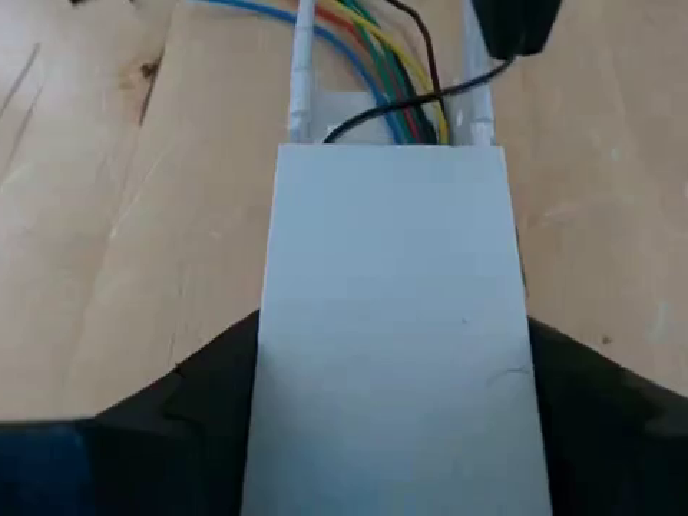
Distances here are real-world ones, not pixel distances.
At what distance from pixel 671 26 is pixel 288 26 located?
0.498 ft

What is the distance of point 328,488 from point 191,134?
0.132 metres

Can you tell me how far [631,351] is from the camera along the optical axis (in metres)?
0.131

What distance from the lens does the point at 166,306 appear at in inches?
5.51

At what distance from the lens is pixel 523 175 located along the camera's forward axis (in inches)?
6.17

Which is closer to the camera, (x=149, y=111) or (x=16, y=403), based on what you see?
(x=16, y=403)

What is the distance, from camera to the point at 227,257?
0.481 feet

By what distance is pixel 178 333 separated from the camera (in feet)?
0.447

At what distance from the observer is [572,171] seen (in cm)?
15.7

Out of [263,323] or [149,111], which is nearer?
[263,323]

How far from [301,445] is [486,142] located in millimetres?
76

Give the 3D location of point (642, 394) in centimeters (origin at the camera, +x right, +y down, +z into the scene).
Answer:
(4.4, 2.0, 6.8)

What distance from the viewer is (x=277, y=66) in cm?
18.0

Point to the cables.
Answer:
(384, 65)

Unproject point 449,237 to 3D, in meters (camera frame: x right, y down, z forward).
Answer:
(0.022, -0.004, 0.096)

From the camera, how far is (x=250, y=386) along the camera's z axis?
0.087 m

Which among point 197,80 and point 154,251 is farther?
point 197,80

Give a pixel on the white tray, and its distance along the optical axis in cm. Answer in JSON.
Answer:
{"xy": [387, 330], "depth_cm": 8.9}

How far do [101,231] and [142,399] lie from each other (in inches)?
4.13
